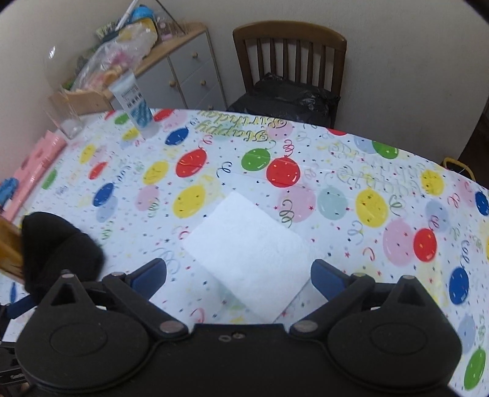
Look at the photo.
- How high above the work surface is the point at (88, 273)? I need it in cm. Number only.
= 2.0
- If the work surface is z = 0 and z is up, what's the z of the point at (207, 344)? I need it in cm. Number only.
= 15.9
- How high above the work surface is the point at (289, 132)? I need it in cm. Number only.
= 0.0
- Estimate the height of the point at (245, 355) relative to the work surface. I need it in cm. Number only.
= 16.0
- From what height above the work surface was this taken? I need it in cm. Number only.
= 21.7
